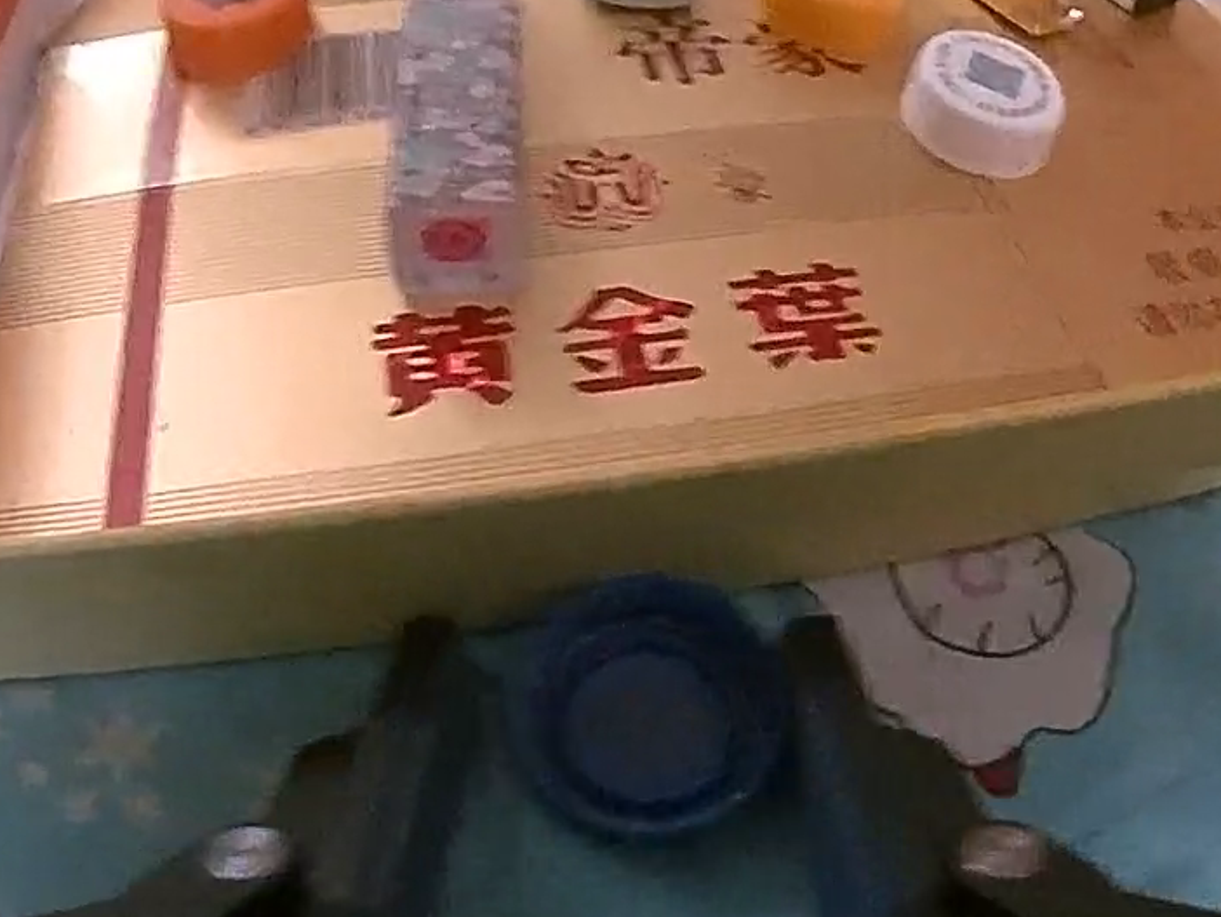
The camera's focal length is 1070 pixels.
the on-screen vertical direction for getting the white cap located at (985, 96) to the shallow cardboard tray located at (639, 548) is down
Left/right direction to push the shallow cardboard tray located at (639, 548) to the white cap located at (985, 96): right.
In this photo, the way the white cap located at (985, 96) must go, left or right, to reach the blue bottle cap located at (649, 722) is left.
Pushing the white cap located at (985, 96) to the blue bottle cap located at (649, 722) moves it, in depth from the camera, closer
